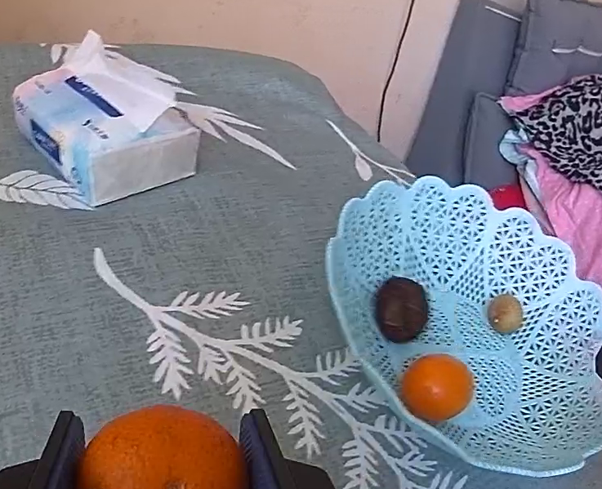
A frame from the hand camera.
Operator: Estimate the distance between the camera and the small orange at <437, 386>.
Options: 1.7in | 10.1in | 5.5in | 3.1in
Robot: 10.1in
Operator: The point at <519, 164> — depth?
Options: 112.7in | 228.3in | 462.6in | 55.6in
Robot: 55.6in
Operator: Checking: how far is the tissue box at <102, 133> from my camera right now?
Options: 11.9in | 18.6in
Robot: 11.9in
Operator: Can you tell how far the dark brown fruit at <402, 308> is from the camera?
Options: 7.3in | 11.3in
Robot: 11.3in
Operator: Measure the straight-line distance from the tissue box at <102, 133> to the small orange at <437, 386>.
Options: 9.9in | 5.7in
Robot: 9.9in
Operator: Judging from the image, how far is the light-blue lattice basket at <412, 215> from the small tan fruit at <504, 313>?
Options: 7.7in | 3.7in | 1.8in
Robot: 3.7in
